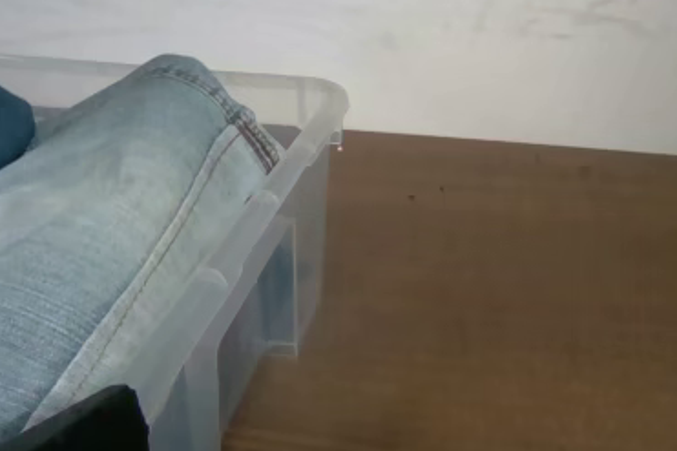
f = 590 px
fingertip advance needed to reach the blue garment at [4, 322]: 7.7 centimetres
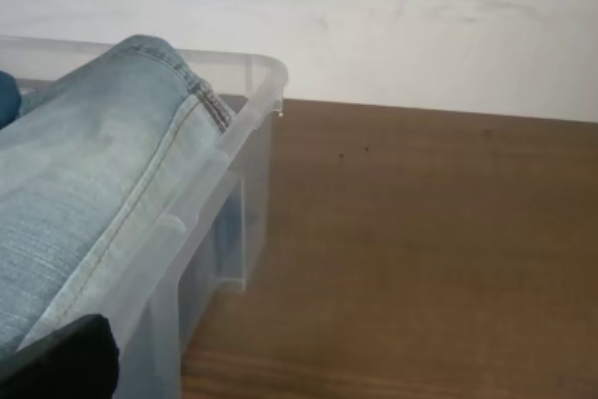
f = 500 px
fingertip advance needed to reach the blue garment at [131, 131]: 15.3 centimetres
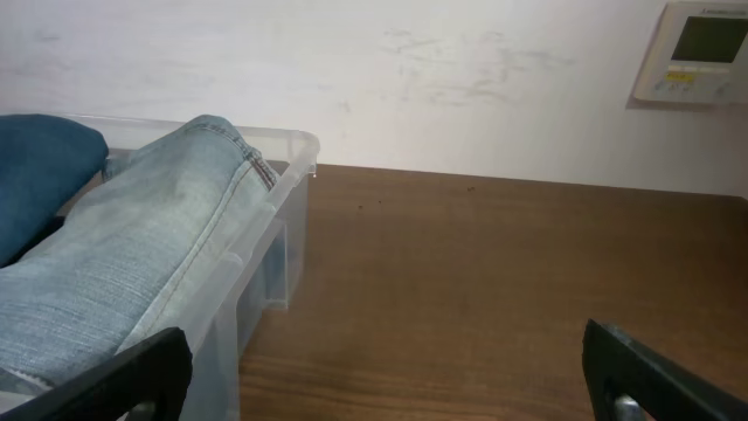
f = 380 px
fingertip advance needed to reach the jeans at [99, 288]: 7.7 centimetres
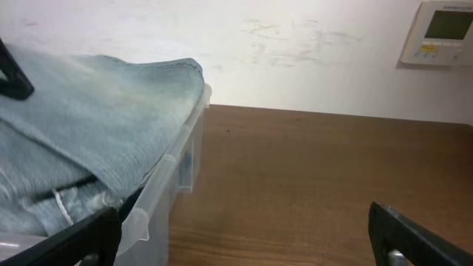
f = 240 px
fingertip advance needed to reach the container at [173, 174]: 8.6 centimetres
